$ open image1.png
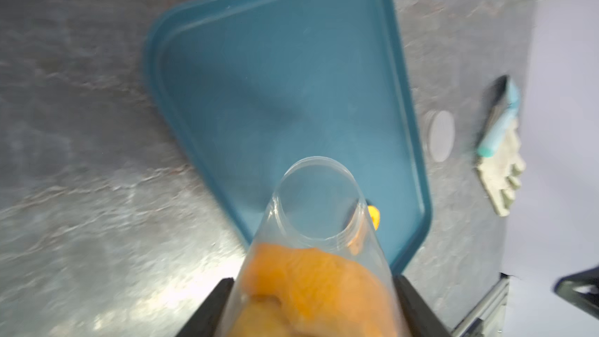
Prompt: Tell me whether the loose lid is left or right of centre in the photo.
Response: right

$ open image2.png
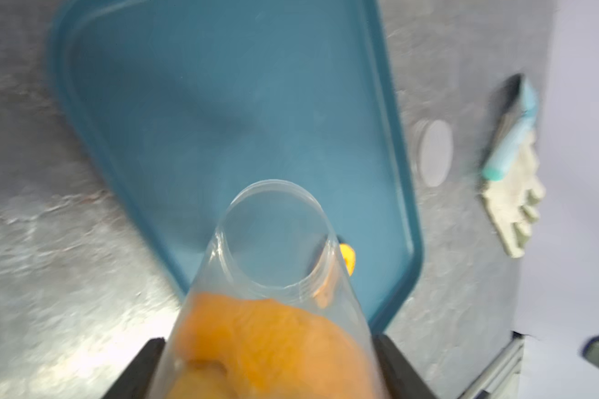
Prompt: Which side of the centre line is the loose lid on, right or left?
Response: right

